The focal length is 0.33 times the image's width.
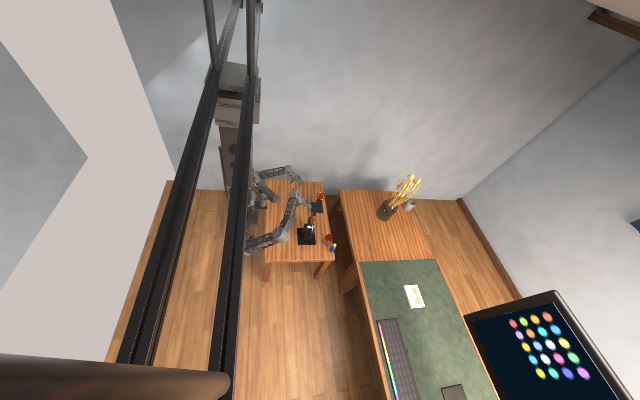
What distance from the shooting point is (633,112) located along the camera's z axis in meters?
2.527

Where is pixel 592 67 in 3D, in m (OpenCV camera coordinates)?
(3.134, -1.524, 2.620)

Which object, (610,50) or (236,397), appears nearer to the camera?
(236,397)

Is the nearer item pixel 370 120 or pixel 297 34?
pixel 297 34

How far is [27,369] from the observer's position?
0.042m

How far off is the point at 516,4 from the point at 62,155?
204.58 inches

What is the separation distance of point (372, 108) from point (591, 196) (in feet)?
9.633

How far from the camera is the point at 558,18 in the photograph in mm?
2157

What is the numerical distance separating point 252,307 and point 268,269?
0.552 m

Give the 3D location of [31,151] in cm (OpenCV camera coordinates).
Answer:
(-314.2, -52.8, 248.1)

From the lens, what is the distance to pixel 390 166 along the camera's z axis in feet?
11.685

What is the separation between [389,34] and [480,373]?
10.555 feet

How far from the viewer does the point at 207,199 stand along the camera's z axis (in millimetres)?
3354

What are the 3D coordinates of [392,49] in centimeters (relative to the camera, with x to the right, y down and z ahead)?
(69.7, -144.6, 219.0)

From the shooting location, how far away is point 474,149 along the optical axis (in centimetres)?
349.3

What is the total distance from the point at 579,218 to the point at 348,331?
10.750 feet

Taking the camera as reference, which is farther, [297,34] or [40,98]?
[40,98]

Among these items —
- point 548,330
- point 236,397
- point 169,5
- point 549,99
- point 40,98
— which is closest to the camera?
point 548,330

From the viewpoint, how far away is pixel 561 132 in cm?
312.5

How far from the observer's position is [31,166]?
2487 mm

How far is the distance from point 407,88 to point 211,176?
276.7 cm

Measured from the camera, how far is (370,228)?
282.8 centimetres

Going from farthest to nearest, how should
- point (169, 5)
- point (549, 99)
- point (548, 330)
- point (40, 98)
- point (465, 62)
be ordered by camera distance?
1. point (549, 99)
2. point (40, 98)
3. point (465, 62)
4. point (169, 5)
5. point (548, 330)
